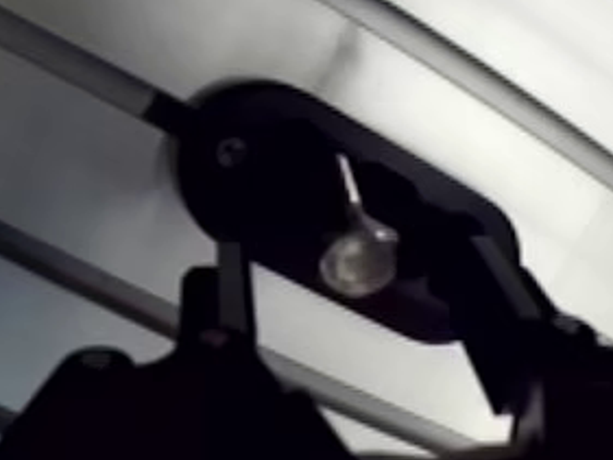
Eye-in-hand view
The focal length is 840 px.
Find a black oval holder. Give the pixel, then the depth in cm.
(x=249, y=142), 20.9 centimeters

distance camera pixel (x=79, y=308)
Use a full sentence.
In this image, the depth of pixel (x=79, y=308) is roughly 22.0 centimeters.

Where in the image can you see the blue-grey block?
I can't find the blue-grey block in this picture.

